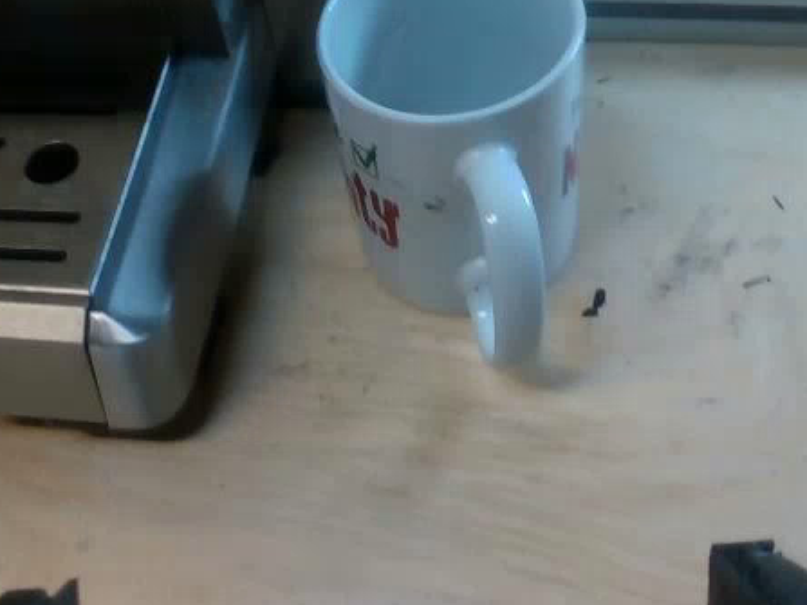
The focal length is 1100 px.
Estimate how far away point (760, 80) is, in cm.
44.1
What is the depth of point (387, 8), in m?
0.369
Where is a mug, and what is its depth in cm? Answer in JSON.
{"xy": [443, 123], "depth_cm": 31.7}
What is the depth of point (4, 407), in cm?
38.5
